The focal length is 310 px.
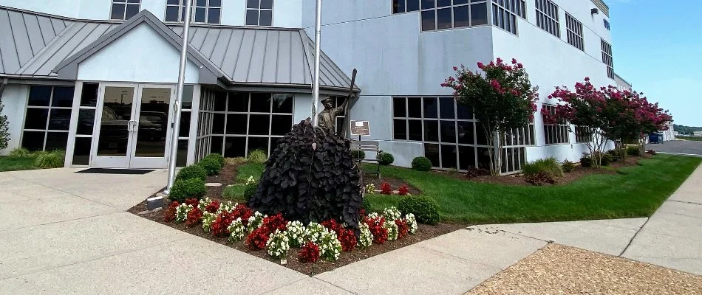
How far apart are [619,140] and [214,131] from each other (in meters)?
21.6

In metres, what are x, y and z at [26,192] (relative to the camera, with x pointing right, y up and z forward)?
(-7.32, -1.01, 6.98)

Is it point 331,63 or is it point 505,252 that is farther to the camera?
point 331,63

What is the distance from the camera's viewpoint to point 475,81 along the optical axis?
10648mm

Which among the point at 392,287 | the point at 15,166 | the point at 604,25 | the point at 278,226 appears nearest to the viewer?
the point at 392,287

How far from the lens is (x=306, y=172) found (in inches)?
187

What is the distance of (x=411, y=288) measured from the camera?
3346mm

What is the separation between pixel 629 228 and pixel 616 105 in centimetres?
1145

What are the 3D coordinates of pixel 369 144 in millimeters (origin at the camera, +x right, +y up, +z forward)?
(699, 96, 11477)

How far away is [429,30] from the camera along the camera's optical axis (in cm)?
1323

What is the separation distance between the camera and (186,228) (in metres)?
5.12

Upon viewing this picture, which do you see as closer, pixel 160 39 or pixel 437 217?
pixel 437 217

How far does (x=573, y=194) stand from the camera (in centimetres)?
857

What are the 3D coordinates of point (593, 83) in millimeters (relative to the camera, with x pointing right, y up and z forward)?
(16074, 4245, 20562)

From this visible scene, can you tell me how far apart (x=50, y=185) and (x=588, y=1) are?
29.4 metres

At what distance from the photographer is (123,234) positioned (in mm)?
4664

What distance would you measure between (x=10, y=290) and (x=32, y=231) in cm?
226

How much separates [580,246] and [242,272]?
5.15 metres

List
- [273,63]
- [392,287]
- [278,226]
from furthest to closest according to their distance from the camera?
[273,63] > [278,226] > [392,287]

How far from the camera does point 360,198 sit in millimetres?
4895

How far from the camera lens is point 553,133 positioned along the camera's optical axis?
1523 cm

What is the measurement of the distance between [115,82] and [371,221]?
35.9 feet
